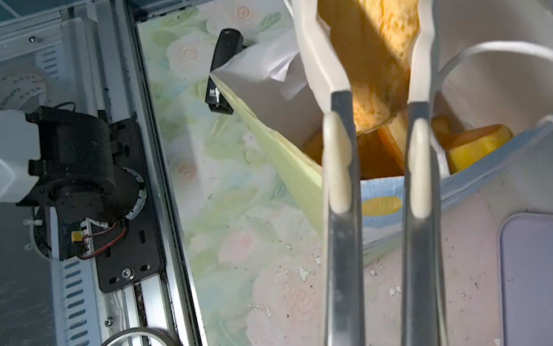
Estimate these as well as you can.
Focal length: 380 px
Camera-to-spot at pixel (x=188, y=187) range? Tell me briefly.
Estimated at 21.0 inches.
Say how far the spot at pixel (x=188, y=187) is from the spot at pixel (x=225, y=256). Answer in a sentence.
It comes to 3.9 inches.
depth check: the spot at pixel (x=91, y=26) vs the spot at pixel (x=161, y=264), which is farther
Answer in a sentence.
It would be the spot at pixel (x=91, y=26).
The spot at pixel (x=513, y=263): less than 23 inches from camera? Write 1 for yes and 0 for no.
1
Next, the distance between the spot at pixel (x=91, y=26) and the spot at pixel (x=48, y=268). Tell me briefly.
Just about 13.0 inches.
